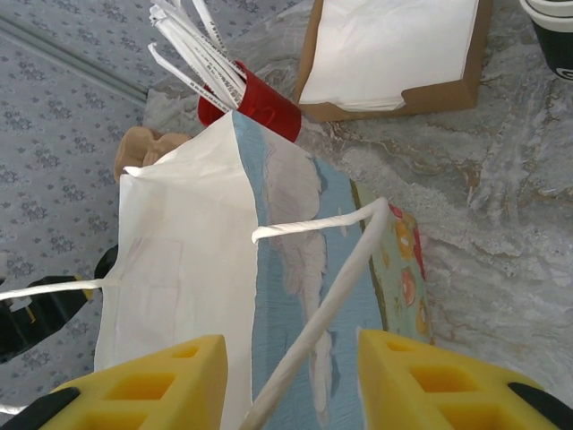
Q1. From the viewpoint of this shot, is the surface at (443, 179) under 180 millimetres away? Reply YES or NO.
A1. NO

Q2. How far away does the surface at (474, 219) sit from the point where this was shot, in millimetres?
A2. 340 millimetres

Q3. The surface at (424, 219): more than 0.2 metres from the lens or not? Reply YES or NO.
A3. YES

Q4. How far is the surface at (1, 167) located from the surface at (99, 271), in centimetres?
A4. 35.7 centimetres

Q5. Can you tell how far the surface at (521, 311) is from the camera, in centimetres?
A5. 30.0 centimetres

